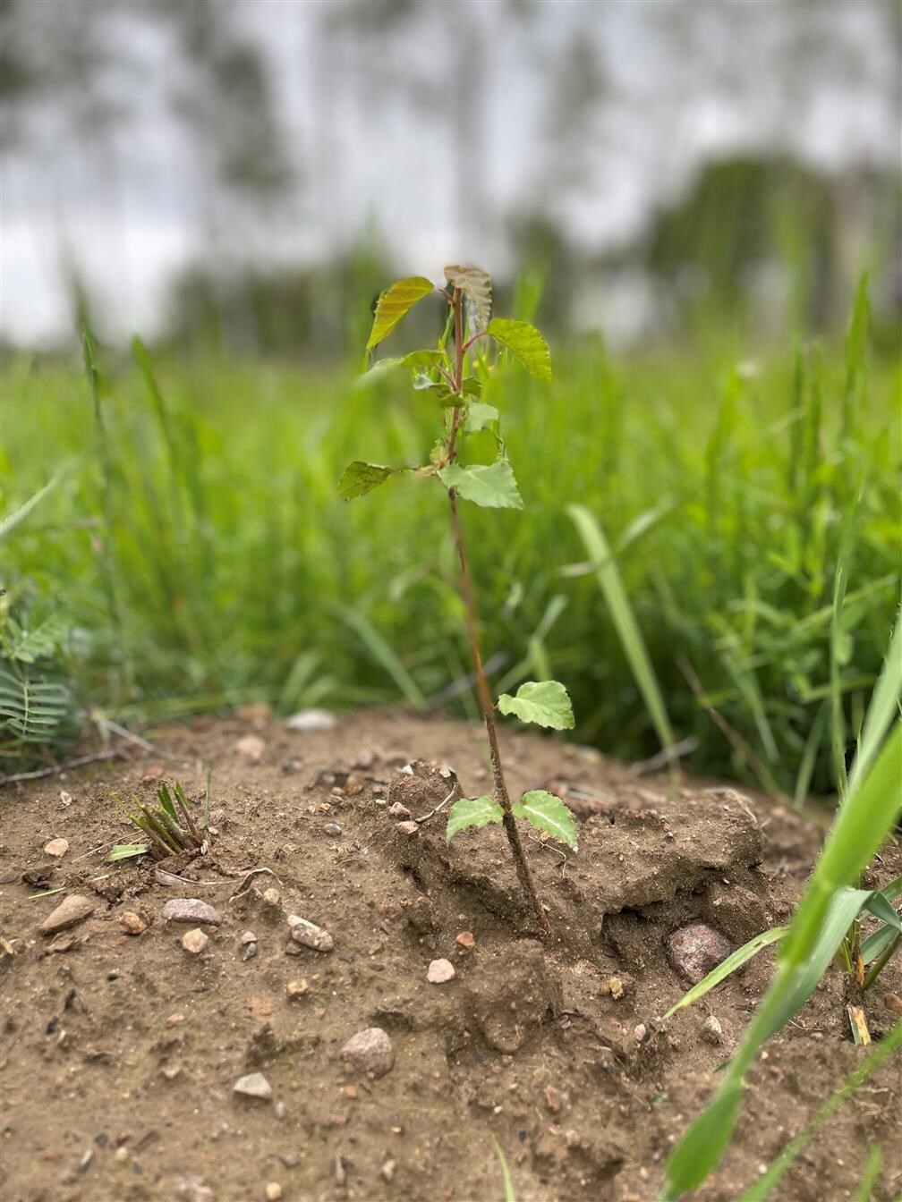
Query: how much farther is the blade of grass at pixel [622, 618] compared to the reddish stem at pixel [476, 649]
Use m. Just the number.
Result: 0.177
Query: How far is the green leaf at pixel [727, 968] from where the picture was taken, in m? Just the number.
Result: 0.357
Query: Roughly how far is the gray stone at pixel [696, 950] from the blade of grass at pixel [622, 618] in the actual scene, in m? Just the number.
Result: 0.174
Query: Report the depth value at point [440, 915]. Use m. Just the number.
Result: 0.382
